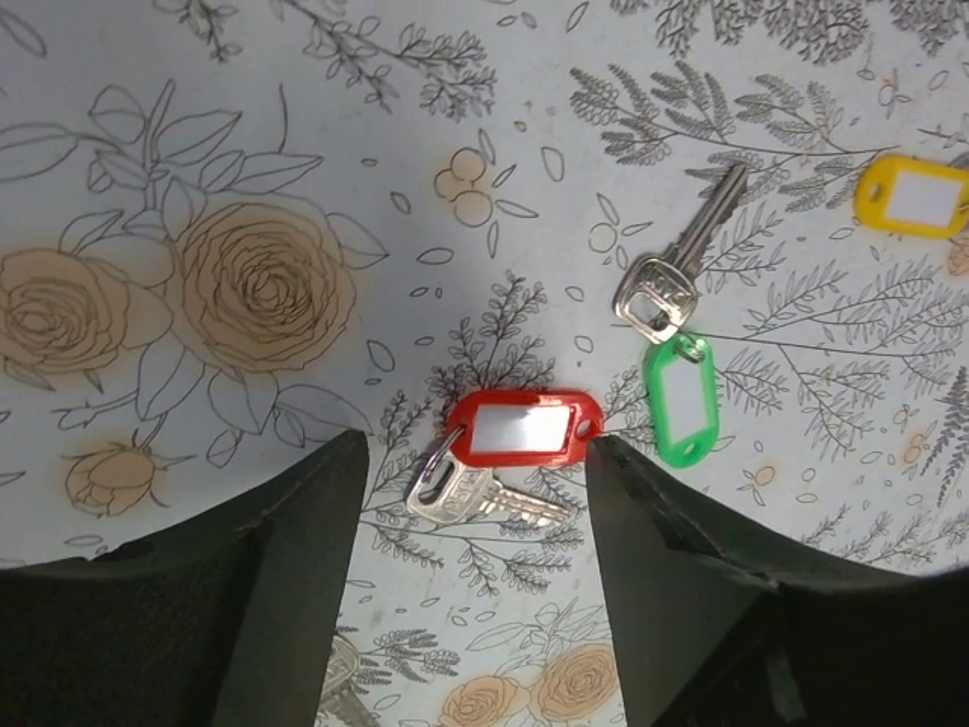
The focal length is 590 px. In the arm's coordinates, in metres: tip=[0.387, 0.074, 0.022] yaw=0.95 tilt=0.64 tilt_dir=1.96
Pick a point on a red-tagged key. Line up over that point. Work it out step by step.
Red-tagged key: pixel (509, 427)
Spot straight below the gripper: (461, 430)
Offset right in the image ≈ 0.013 m
Offset up in the image ≈ -0.002 m
Image right, in the arm's axes = (cos(yaw), sin(yaw)) = (cos(0.95), sin(0.95)) = (0.582, 0.813)
Image up, in the arm's axes = (-sin(yaw), cos(yaw)) = (-0.813, 0.582)
Move = offset right × image right + offset up × image up = 0.013 × (0.582, 0.813) + (-0.002) × (-0.813, 0.582) = (0.009, 0.009) m
Target = tip + move = (0.387, 0.074) + (0.009, 0.009) = (0.396, 0.083) m
Length of the move = √(0.009² + 0.009²) = 0.013 m
Lined up before moving (within 0.02 m)? 0.013 < 0.02, so yes
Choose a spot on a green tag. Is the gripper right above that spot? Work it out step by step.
Green tag: pixel (677, 367)
Spot straight below the gripper: (461, 430)
Offset right in the image ≈ 0.066 m
Offset up in the image ≈ 0.010 m
Image right, in the arm's axes = (cos(yaw), sin(yaw)) = (cos(0.95), sin(0.95)) = (0.582, 0.813)
Image up, in the arm's axes = (-sin(yaw), cos(yaw)) = (-0.813, 0.582)
Move = offset right × image right + offset up × image up = 0.066 × (0.582, 0.813) + 0.010 × (-0.813, 0.582) = (0.030, 0.059) m
Target = tip + move = (0.387, 0.074) + (0.030, 0.059) = (0.417, 0.133) m
Length of the move = √(0.030² + 0.059²) = 0.066 m
Lined up (within 0.02 m)? 0.066 ≥ 0.02, so no
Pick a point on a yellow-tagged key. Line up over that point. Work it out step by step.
Yellow-tagged key: pixel (906, 196)
Spot straight below the gripper: (461, 430)
Offset right in the image ≈ 0.144 m
Offset up in the image ≈ 0.058 m
Image right, in the arm's axes = (cos(yaw), sin(yaw)) = (cos(0.95), sin(0.95)) = (0.582, 0.813)
Image up, in the arm's axes = (-sin(yaw), cos(yaw)) = (-0.813, 0.582)
Move = offset right × image right + offset up × image up = 0.144 × (0.582, 0.813) + 0.058 × (-0.813, 0.582) = (0.037, 0.151) m
Target = tip + move = (0.387, 0.074) + (0.037, 0.151) = (0.424, 0.225) m
Length of the move = √(0.037² + 0.151²) = 0.155 m
Lined up before moving (within 0.02 m)? 0.155 ≥ 0.02, so no
